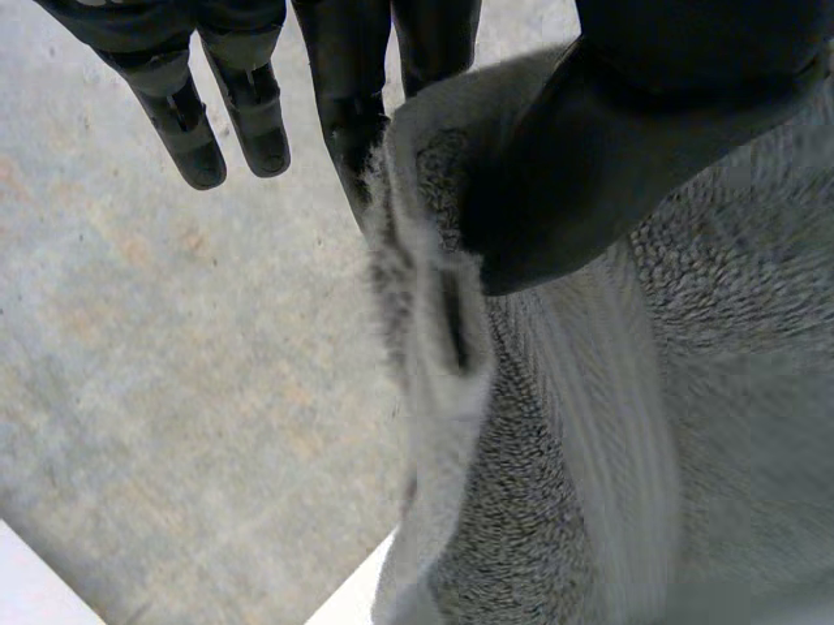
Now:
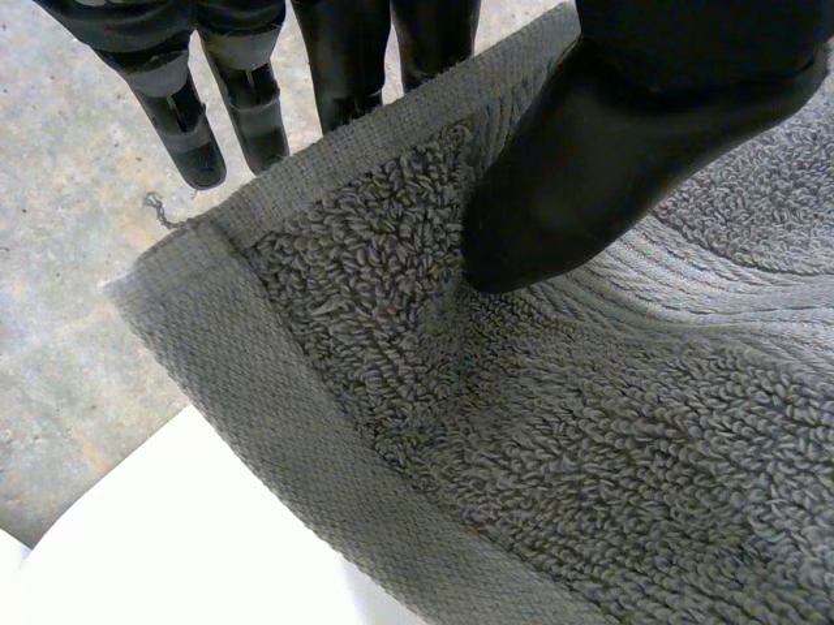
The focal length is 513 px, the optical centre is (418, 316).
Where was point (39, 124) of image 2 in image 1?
[233, 369]
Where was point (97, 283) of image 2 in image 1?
[268, 486]
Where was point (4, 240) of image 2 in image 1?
[206, 459]
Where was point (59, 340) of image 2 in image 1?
[240, 537]
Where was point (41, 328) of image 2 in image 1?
[227, 528]
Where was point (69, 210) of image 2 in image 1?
[250, 430]
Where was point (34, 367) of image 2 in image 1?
[222, 561]
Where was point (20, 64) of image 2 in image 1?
[223, 329]
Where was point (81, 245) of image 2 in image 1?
[258, 457]
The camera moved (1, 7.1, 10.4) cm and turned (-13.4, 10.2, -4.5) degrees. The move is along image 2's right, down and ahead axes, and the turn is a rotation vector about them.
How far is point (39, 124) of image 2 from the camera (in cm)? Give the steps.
Match in image 1: (233, 369)
Lens distortion: small
Without the rotation = (233, 369) rotated by (13.4, -10.2, 4.5) degrees = (120, 228)
Disparity in y = 228 - 124 = 104 px
Pixels from centre = 228 - 316 = -88 px
Depth = (focal length * move down - pixels from centre * move ahead) / disparity = (513 * 7.1 - (-88) * 10.4) / 104 = (3642.3 - (-915.2)) / 104 = 4557.5 / 104 = 43.8 cm
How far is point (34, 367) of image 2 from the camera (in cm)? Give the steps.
Match in image 1: (222, 561)
Lens distortion: small
Without the rotation = (222, 561) rotated by (13.4, -10.2, 4.5) degrees = (114, 422)
Disparity in x = 114 - 34 = 80 px
Pixels from centre = 114 - 418 = -304 px
Depth = (focal length * move right - pixels from centre * move ahead) / disparity = (513 * 1 - (-304) * 10.4) / 80 = (513 - (-3161.6)) / 80 = 3674.6 / 80 = 45.9 cm
